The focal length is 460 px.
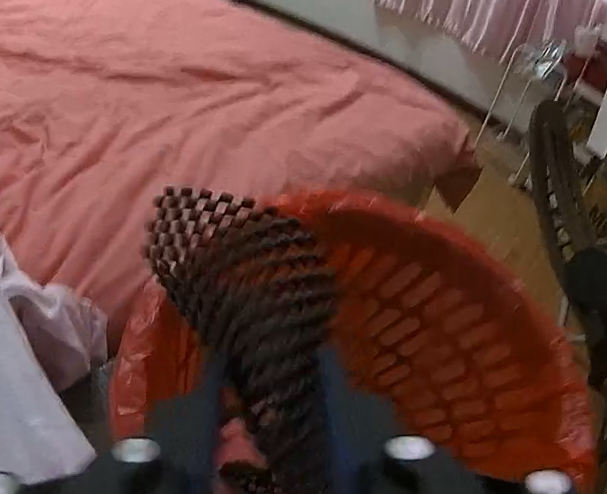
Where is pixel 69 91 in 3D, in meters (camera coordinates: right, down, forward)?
(-0.486, -0.330, 0.845)

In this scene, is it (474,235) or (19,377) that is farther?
(474,235)

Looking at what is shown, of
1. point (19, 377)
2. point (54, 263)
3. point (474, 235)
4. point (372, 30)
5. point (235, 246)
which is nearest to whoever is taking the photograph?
point (235, 246)

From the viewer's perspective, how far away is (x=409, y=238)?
0.326 m

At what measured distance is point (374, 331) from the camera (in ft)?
1.257

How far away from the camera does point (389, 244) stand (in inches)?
13.16

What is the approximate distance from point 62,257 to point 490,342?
494 mm

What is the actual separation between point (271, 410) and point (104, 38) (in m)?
1.258

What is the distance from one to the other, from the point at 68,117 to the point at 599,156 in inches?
67.44

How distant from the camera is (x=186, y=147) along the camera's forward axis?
0.745 m

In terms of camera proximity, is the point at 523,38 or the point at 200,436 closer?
the point at 200,436

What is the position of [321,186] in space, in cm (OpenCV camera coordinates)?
(3.0, -10.0, 76.0)

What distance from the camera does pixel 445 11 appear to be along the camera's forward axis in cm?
206.9

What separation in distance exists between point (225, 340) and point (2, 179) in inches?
25.88

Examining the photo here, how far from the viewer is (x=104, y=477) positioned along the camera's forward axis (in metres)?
0.063

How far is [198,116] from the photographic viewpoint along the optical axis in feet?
2.727

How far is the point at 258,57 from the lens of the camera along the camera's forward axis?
3.604 ft

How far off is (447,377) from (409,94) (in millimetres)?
900

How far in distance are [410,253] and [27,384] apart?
0.864ft

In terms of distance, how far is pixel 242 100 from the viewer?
0.918 metres

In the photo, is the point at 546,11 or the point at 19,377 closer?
the point at 19,377

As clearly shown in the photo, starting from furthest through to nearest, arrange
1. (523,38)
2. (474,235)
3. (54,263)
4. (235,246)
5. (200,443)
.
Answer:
(523,38)
(474,235)
(54,263)
(235,246)
(200,443)

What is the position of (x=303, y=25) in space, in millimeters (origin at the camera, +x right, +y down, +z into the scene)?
(16, -1409, 2726)
